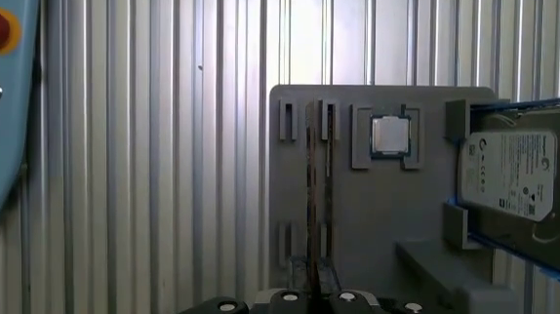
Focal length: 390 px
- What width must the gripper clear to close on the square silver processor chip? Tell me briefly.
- Around 3.3 centimetres, I'd say.
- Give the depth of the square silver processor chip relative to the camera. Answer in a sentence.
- I'd estimate 33.7 centimetres.
